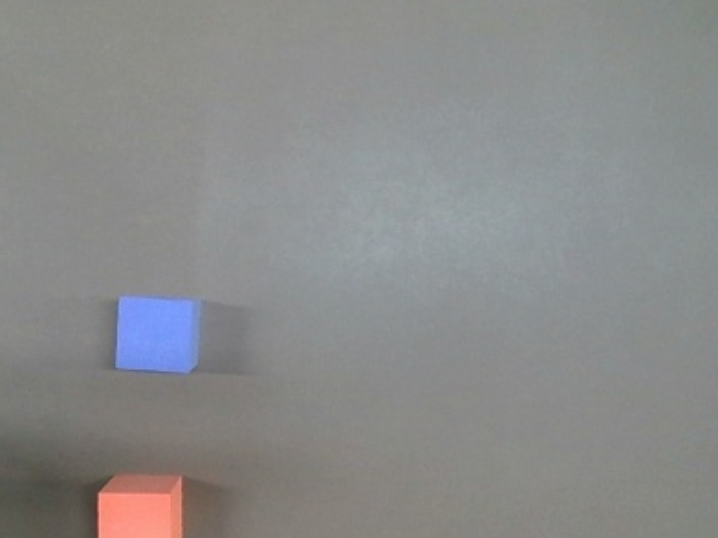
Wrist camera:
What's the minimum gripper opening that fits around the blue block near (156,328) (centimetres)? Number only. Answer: 6.7
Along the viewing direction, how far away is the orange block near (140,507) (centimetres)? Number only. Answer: 59.8
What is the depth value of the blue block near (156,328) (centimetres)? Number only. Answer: 57.8
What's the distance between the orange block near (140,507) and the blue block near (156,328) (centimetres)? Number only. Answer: 15.4
